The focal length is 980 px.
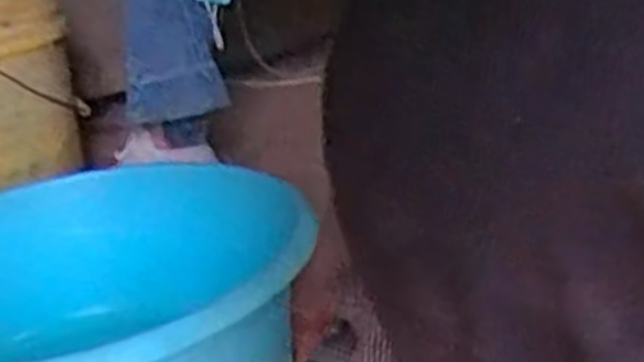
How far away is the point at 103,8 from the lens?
67.34 inches

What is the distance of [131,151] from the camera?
127.9cm

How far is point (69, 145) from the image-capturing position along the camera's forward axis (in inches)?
57.48

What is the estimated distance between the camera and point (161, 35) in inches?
47.48

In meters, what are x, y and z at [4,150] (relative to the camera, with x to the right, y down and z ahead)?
(-0.420, -0.040, 1.337)

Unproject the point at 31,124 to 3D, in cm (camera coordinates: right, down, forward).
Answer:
(-39.7, -7.7, 137.8)

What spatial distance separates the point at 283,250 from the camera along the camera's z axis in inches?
30.06

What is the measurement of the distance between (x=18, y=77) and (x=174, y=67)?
0.951ft

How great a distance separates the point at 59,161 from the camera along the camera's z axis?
1.434m

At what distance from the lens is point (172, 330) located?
68.3 cm

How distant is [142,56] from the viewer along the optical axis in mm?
1227

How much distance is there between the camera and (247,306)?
72.7cm

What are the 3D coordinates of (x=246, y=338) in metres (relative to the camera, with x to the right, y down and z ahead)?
(-0.057, 0.121, 0.755)
